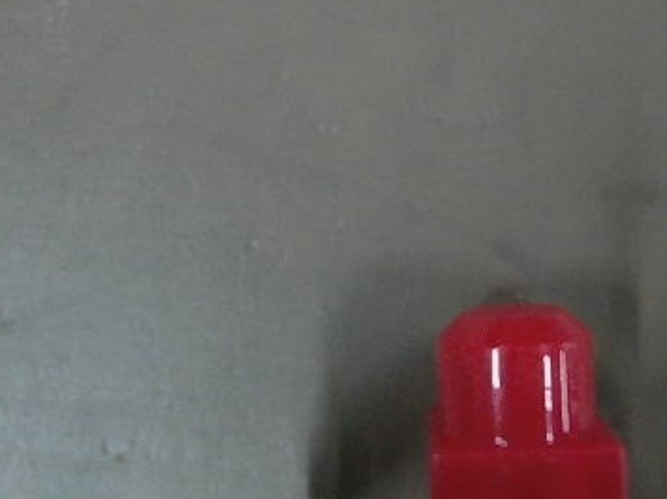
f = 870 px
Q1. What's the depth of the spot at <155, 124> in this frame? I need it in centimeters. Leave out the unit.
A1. 16.6

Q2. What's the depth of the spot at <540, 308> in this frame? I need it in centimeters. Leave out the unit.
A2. 14.6

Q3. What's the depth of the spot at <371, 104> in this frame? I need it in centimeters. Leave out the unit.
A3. 16.2

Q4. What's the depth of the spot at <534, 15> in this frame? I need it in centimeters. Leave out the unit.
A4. 15.8

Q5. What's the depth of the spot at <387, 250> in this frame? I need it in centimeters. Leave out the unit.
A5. 16.4

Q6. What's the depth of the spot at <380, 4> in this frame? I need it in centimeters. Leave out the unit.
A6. 16.0

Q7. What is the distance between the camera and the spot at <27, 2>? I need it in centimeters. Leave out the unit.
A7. 16.6

